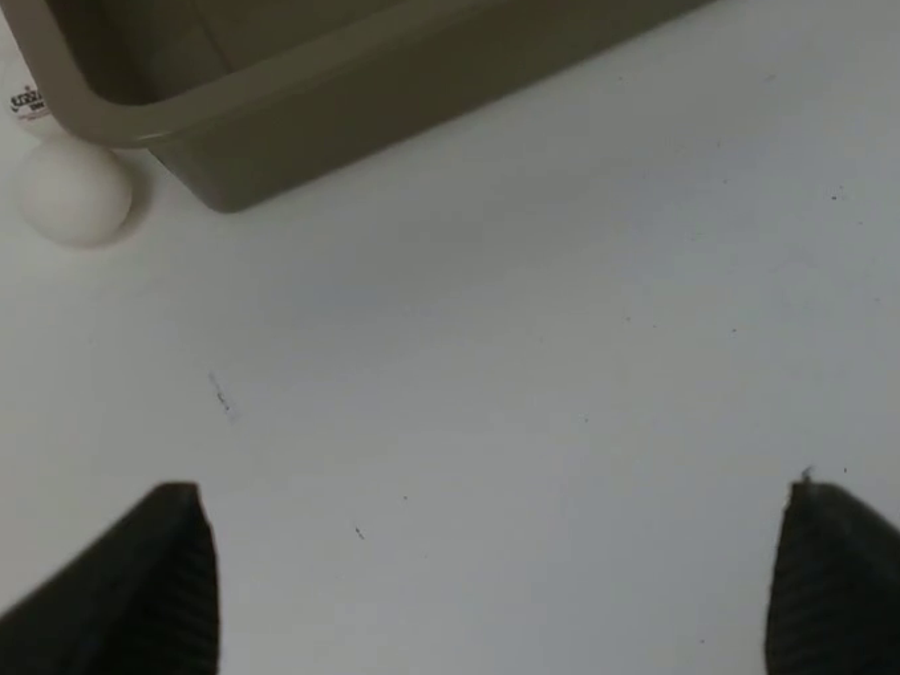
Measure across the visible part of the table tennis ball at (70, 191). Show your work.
True span: about 4.2 cm
Opposite edges: (19, 168), (129, 218)
Apparent span = sqrt((129 - 19)^2 + (218 - 168)^2) = 121 px
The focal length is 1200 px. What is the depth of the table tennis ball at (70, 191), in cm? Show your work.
Depth = focal length * true span / apparent span = 1200 * 4.2 / 121 = 41.7 cm
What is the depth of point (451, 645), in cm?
37.1
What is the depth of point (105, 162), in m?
0.448
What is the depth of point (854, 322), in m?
0.431
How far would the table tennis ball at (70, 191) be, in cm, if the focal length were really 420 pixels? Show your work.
Depth = focal length * true span / apparent span = 420 * 4.2 / 121 = 14.6 cm
